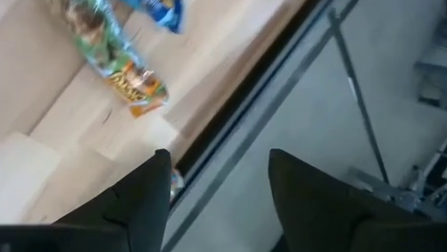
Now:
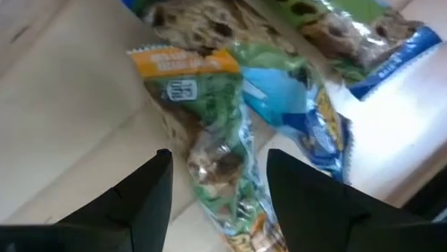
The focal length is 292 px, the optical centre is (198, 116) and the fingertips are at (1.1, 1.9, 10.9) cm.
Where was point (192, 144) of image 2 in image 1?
[63, 6]
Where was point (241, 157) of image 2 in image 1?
[102, 17]
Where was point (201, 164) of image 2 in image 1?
[74, 22]
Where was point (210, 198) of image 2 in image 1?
[88, 48]
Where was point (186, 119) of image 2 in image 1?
out of view
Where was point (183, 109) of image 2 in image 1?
out of view
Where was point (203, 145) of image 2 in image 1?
[72, 6]
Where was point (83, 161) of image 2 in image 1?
out of view
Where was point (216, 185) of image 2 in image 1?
[89, 36]
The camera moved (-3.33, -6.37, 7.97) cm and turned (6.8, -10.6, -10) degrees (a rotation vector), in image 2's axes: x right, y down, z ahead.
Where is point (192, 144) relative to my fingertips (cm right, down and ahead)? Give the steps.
Same point in image 1: (63, 6)
Lens distortion: small
Corrected for the turn = (63, 6) rotated by (-6.8, 10.6, 10) degrees = (143, 34)
Parallax in y = 34 − 144 = -110 px
Pixels from centre = 34 − 116 = -82 px
Depth = (focal length × move down − pixels from centre × move ahead) / parallax = (292 × (-6.37) − (-82) × 7.97) / (-110) = (-1860.04 − (-653.54)) / (-110) = -1206.5 / (-110) = 11.0 cm
Right of the camera = (x − centre x) × depth / focal length = (192 − 198) × 11.0 / 292 = -0.2 cm
Down from the camera = (y − centre y) × depth / focal length = (144 − 116) × 11.0 / 292 = 1.1 cm
From the fingertips = (right, down, depth) − fingertips = (-0.2, 1.1, 11.0) − (1.1, 1.9, 10.9) = (-1.3, -0.8, 0.1) cm
Between the fingers? yes
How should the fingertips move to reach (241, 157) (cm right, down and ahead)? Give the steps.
Same point in image 1: (102, 17)
Lens distortion: small
Corrected for the turn = (102, 17) rotated by (-6.8, 10.6, 10) degrees = (175, 48)
Parallax in y = 48 − 157 = -109 px
Pixels from centre = 48 − 116 = -68 px
Depth = (focal length × move down − pixels from centre × move ahead) / parallax = (292 × (-6.37) − (-68) × 7.97) / (-109) = (-1860.04 − (-541.96)) / (-109) = -1318.08 / (-109) = 12.1 cm
Right of the camera = (x − centre x) × depth / focal length = (241 − 198) × 12.1 / 292 = 1.8 cm
Down from the camera = (y − centre y) × depth / focal length = (157 − 116) × 12.1 / 292 = 1.7 cm
From the fingertips = (right, down, depth) − fingertips = (1.8, 1.7, 12.1) − (1.1, 1.9, 10.9) = (0.7, -0.2, 1.2) cm
Between the fingers? maybe
